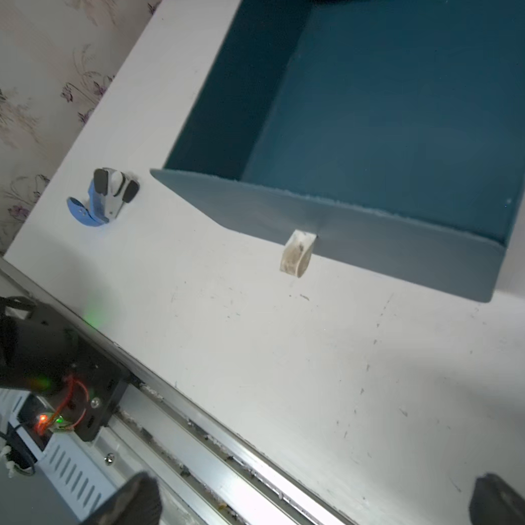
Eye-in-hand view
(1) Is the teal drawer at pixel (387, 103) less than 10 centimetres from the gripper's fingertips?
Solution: no
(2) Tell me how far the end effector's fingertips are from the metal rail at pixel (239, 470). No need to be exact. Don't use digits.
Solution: nineteen centimetres
